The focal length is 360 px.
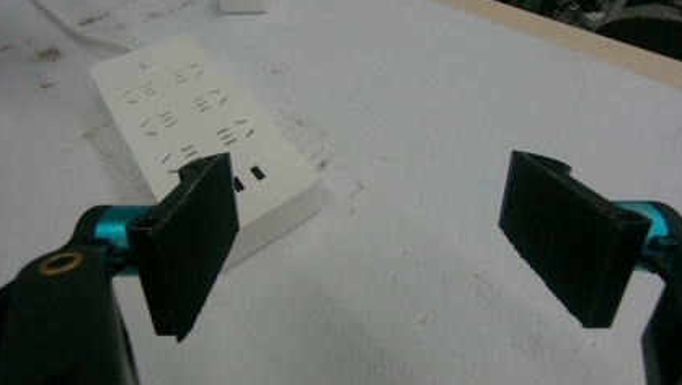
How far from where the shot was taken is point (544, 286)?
199mm

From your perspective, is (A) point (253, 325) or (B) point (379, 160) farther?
(B) point (379, 160)

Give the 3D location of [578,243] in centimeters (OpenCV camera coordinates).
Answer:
(5.5, 1.2, 8.1)

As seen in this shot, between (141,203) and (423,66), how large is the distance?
10.13 inches

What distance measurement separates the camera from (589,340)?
0.181 m

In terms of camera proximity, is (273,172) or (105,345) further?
(273,172)

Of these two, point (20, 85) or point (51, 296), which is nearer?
point (51, 296)

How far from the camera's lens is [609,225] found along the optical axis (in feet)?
0.240

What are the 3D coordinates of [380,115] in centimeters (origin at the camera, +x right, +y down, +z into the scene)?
(3.2, -6.2, 28.5)

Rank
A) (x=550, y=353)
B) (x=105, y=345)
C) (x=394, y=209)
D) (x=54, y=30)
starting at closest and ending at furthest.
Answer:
(x=105, y=345) → (x=550, y=353) → (x=394, y=209) → (x=54, y=30)

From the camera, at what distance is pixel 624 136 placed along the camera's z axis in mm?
266

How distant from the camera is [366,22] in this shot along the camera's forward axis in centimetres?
36.8

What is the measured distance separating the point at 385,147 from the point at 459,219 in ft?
0.249

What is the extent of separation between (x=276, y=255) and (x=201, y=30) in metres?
0.277

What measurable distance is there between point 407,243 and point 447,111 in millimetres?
127

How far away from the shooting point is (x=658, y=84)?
0.977 ft

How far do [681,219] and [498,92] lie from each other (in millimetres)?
242

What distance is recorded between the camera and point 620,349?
178 mm

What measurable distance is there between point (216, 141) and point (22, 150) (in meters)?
0.169

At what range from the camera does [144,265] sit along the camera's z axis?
0.071 metres

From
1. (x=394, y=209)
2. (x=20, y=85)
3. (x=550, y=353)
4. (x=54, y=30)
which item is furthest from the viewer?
(x=54, y=30)

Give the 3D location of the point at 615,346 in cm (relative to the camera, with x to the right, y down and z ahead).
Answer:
(14.0, 7.8, 17.9)

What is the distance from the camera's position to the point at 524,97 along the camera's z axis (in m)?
0.294
